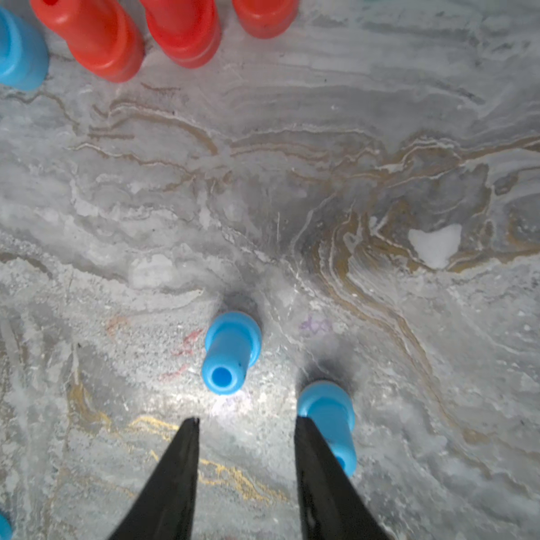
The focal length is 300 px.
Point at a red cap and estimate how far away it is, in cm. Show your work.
Location: (183, 23)
Endpoints: (151, 34), (220, 34)
Span in the image = 220 - 151 = 69 px
Actual span ≈ 2.6 cm
Distance from the camera = focal length · actual span / span in the image = 300 · 2.6 / 69 = 11.3 cm
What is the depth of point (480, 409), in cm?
14.3
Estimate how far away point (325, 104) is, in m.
0.125
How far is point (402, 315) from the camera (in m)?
0.139
